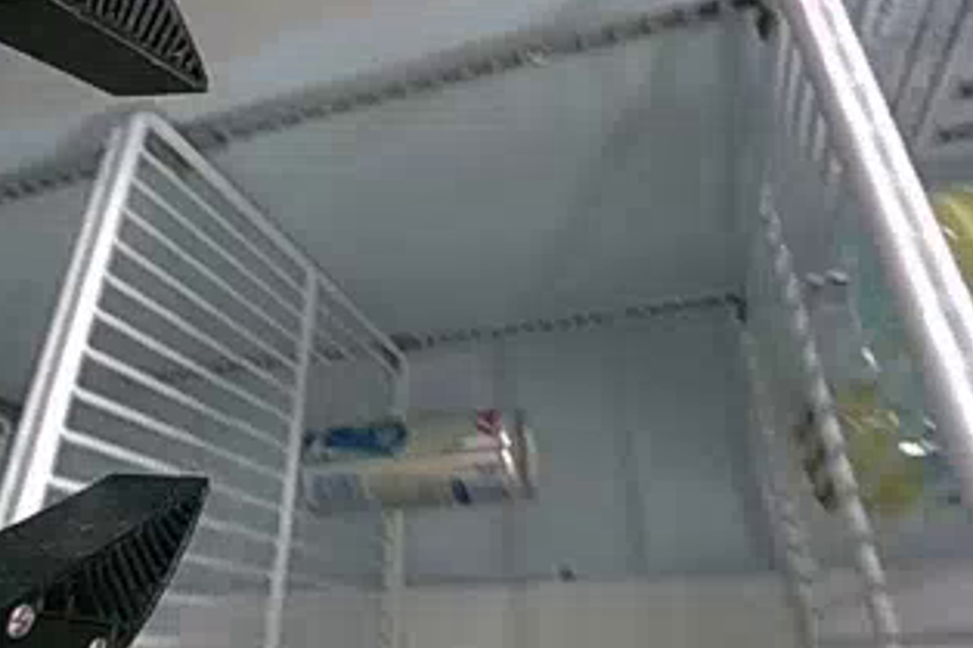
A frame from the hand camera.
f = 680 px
The length of the can is what?
a. 3.5 inches
b. 5.3 inches
Answer: b
The can — how wide is it in reality?
a. 1.1 inches
b. 1.9 inches
c. 3.3 inches
d. 0.7 inches
Answer: b
